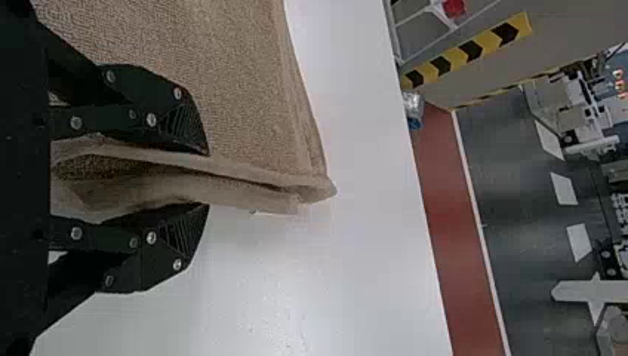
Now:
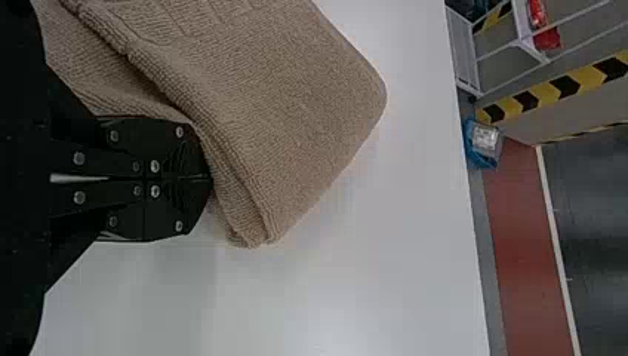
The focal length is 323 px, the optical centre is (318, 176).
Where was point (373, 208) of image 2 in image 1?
[314, 70]
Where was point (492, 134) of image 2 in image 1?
[414, 96]
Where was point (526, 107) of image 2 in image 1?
[441, 71]
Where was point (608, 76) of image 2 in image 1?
[503, 40]
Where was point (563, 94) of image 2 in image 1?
[470, 57]
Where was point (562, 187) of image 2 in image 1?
[474, 148]
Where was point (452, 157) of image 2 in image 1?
[381, 48]
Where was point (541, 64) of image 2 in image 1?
[450, 30]
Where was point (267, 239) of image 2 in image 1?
moved
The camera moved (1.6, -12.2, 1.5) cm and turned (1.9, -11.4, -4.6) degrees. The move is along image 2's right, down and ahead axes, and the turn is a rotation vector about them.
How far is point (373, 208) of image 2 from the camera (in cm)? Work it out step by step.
In image 1: (314, 70)
Lens distortion: small
Without the rotation = (314, 70) rotated by (-1.9, 11.4, 4.6) degrees = (387, 82)
Parallax in y = 82 - 208 = -126 px
Pixels from centre = 82 - 176 = -94 px
Depth = (focal length * move down - pixels from centre * move ahead) / parallax = (323 * (-12.2) - (-94) * 1.5) / (-126) = (-3940.6 - (-141)) / (-126) = -3799.6 / (-126) = 30.2 cm
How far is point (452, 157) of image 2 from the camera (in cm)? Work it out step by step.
In image 1: (381, 48)
Lens distortion: small
Without the rotation = (381, 48) rotated by (-1.9, 11.4, 4.6) degrees = (461, 61)
Parallax in y = 61 - 157 = -96 px
Pixels from centre = 61 - 176 = -115 px
Depth = (focal length * move down - pixels from centre * move ahead) / parallax = (323 * (-12.2) - (-115) * 1.5) / (-96) = (-3940.6 - (-172.5)) / (-96) = -3768.1 / (-96) = 39.3 cm
